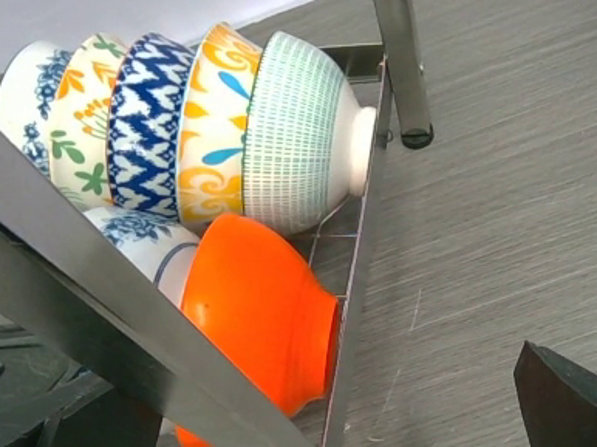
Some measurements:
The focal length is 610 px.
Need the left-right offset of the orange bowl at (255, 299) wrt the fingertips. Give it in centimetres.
left: 3.6 centimetres
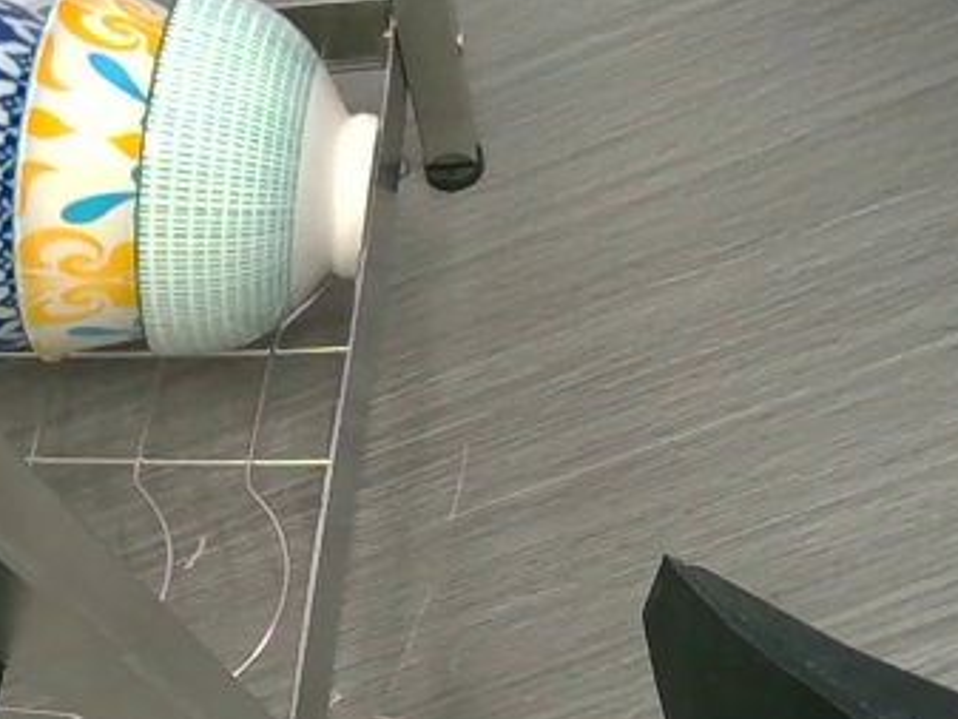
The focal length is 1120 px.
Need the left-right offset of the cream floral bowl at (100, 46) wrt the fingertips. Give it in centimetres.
left: 6.3 centimetres
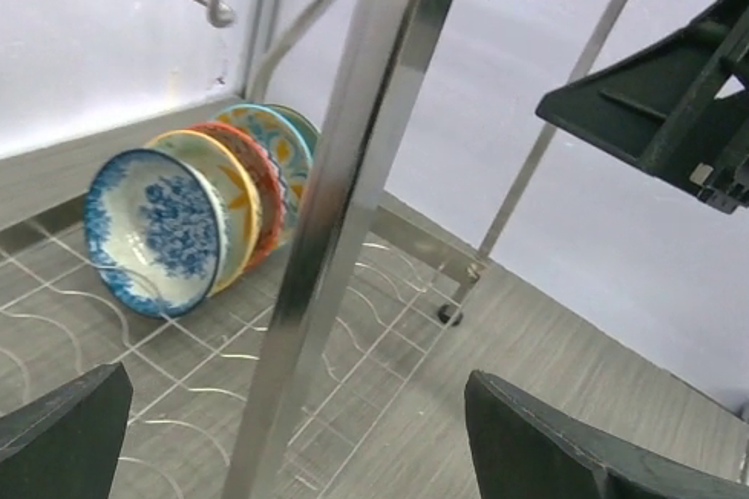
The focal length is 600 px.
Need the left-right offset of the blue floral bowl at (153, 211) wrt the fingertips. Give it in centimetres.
left: 11.5 centimetres
